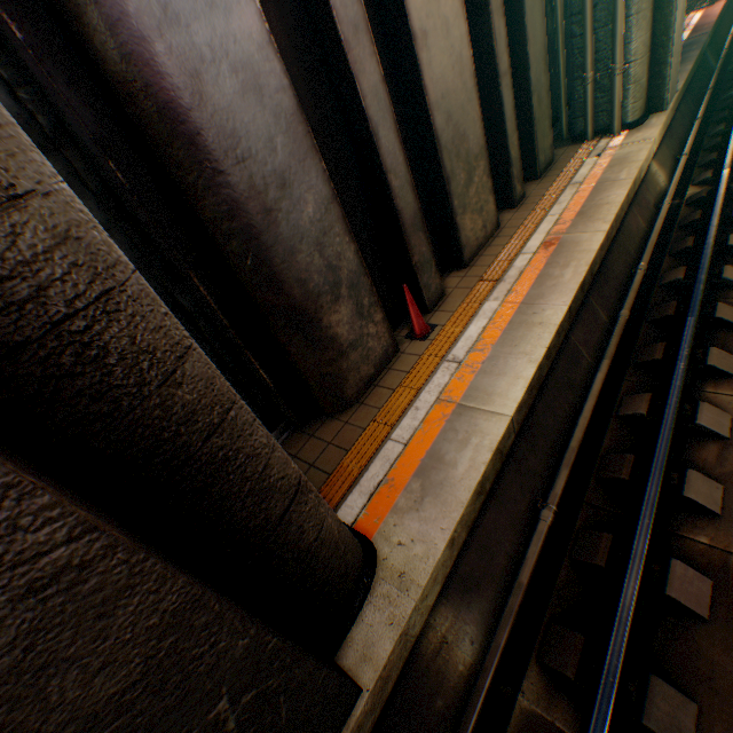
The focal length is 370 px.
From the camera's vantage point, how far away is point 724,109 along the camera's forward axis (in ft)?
34.3

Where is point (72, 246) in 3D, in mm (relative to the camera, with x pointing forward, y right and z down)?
(1385, -1110, -452)

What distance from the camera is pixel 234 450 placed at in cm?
200

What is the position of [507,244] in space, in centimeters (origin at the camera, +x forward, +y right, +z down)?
(660, 255, -220)

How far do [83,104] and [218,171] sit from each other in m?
1.01

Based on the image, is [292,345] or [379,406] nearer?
[292,345]

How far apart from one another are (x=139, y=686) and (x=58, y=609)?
0.52 meters

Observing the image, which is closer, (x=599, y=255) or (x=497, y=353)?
(x=497, y=353)

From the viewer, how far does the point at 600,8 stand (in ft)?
25.1

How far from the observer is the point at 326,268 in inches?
164

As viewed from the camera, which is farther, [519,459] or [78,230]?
[519,459]

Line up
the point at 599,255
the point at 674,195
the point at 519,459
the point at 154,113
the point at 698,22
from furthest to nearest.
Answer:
the point at 698,22, the point at 674,195, the point at 599,255, the point at 519,459, the point at 154,113

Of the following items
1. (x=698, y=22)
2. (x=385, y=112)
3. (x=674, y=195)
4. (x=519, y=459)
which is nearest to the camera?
(x=519, y=459)

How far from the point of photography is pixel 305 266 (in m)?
3.94

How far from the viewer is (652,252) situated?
7238mm

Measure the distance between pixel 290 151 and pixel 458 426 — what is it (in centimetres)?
330

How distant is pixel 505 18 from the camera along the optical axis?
22.5 feet

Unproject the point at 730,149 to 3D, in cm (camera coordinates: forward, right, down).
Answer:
(799, 793, -473)

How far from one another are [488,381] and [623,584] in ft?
7.25

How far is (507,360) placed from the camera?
14.7 feet

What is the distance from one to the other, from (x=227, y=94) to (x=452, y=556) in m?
4.44

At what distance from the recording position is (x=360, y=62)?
4.06 meters

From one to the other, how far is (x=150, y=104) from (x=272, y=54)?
1.24 metres
